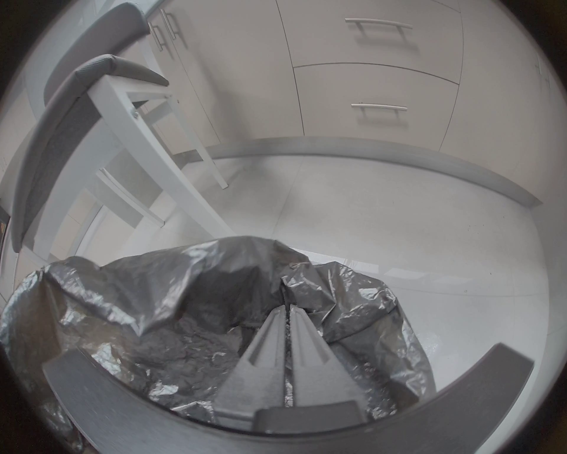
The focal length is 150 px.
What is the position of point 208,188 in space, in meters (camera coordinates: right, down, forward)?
(-0.330, -0.172, 0.624)

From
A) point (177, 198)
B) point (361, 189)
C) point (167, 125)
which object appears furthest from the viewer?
point (167, 125)

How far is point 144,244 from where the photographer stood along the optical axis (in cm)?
53.4

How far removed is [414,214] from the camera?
0.353 metres

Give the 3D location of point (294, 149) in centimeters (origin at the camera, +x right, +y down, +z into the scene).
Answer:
(4.7, -32.4, 59.9)

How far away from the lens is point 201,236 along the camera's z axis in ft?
1.560

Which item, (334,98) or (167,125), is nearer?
(334,98)

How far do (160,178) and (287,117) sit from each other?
1.464ft

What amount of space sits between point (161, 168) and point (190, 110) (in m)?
0.594

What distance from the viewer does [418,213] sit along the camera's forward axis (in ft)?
1.147

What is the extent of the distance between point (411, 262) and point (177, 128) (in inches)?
40.59

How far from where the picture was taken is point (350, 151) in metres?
0.516

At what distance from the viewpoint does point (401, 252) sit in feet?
1.021

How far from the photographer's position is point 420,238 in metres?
0.313

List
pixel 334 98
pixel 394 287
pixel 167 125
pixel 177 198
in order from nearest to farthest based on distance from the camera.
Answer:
pixel 177 198, pixel 394 287, pixel 334 98, pixel 167 125

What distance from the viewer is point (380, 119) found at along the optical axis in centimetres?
33.7

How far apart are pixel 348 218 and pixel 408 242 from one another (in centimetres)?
17.1

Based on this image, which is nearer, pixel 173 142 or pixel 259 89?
pixel 259 89

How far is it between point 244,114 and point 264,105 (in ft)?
0.292

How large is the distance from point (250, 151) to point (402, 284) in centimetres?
75.8

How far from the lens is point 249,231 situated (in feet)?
1.455

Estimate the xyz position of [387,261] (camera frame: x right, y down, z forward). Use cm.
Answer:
(24.2, 8.0, 30.9)

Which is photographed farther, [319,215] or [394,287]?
[319,215]
